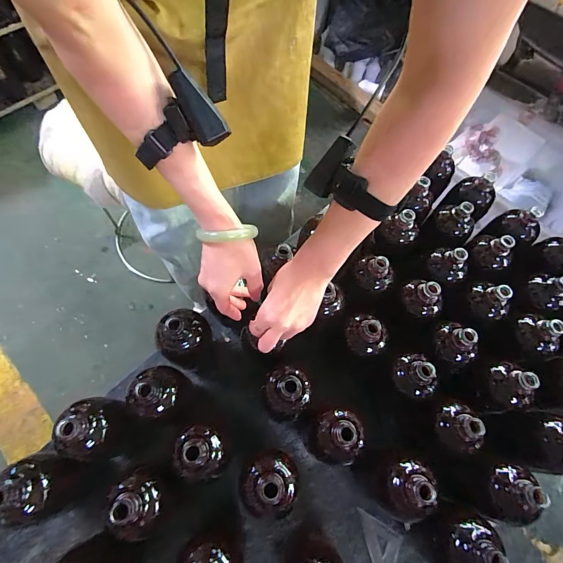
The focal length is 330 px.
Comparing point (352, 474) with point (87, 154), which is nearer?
point (352, 474)

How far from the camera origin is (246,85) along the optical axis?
493 millimetres

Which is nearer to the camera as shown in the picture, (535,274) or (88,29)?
(88,29)

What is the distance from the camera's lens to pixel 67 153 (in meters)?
0.665

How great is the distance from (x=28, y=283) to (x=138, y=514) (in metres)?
0.938

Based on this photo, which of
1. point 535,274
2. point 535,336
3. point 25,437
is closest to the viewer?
point 535,336

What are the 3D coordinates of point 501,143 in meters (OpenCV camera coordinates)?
(0.761, -0.475, 1.139)

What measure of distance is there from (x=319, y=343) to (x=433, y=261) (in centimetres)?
27.6

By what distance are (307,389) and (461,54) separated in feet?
1.344

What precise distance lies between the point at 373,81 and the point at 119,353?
54.39 inches

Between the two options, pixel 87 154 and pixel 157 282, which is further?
pixel 157 282

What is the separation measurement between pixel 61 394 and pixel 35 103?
113.0cm

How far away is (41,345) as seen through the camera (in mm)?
958

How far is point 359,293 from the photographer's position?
615 mm

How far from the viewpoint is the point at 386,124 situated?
0.308 meters

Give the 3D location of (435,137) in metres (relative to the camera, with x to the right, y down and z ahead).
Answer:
(0.136, -0.127, 0.292)

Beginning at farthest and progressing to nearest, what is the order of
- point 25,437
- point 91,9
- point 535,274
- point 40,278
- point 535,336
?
point 40,278 → point 25,437 → point 535,274 → point 535,336 → point 91,9

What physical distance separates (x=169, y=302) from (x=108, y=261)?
27.3 centimetres

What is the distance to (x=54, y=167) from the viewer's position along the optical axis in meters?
0.678

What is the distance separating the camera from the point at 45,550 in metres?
0.503

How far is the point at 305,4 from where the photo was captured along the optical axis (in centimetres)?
45.2

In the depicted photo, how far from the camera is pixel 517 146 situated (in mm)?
1138

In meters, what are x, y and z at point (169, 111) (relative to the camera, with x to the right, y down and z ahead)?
(-0.110, -0.167, 0.323)
